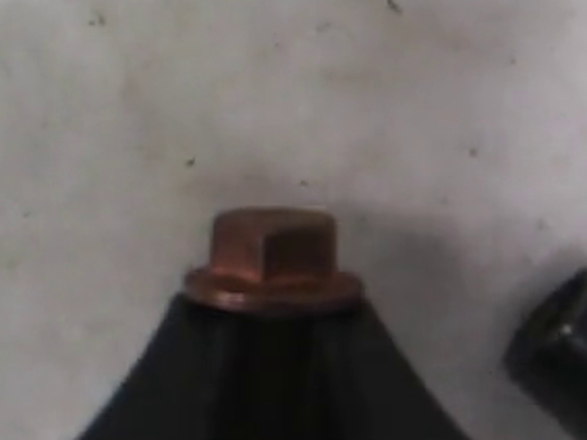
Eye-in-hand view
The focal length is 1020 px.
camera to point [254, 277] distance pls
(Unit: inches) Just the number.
4.5
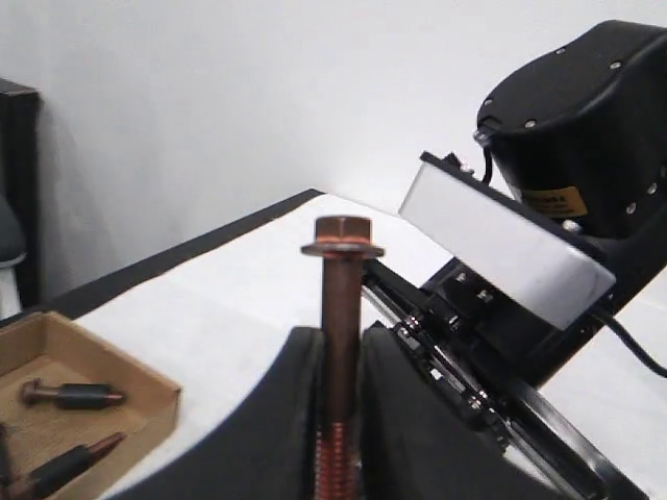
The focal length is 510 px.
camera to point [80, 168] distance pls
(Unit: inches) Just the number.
48.0
